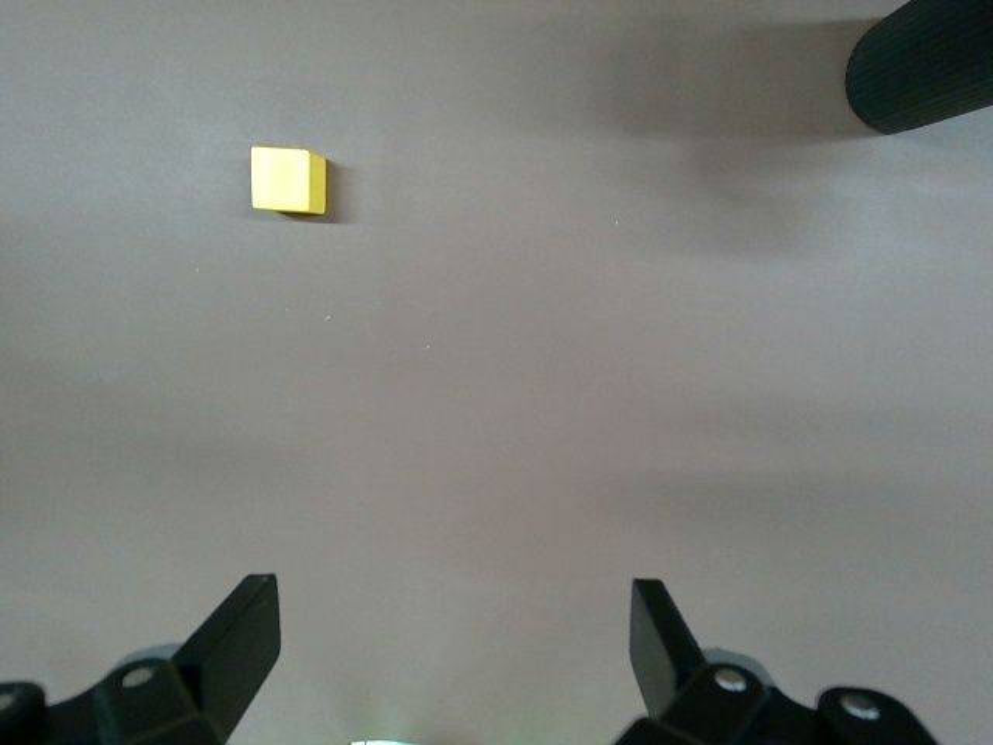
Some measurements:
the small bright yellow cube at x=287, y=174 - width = 6 cm
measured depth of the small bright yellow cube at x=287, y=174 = 50 cm
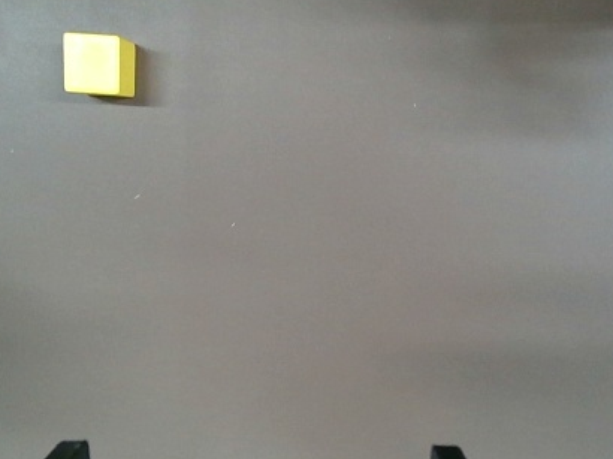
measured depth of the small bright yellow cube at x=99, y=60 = 50 cm
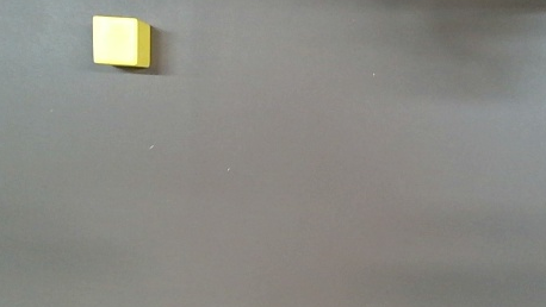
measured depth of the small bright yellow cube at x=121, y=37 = 50 cm
